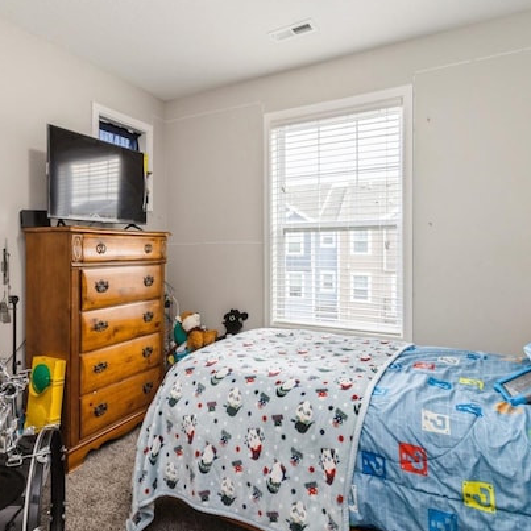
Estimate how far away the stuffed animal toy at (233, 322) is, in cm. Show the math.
Opposite edges: (234, 308), (234, 335)
Physical span ≈ 22.7 cm
Span in the image = 335 - 308 = 27 px
Focal length ≈ 390 px
Distance = focal length × physical span / span in the image = 390 × 22.7 / 27 = 327.9 cm
